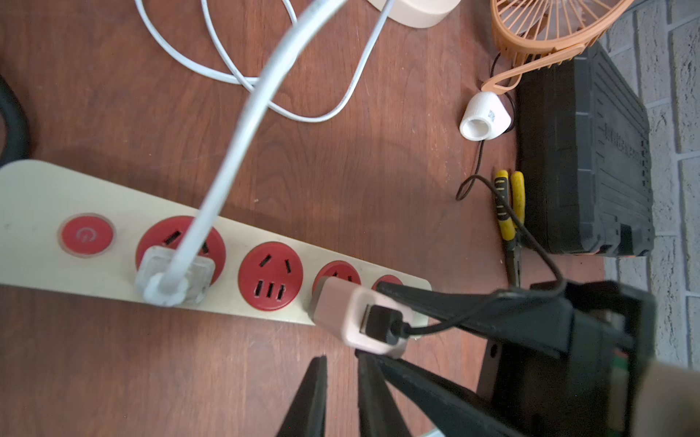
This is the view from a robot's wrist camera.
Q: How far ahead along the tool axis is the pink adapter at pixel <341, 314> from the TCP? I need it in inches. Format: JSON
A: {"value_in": 0.9}
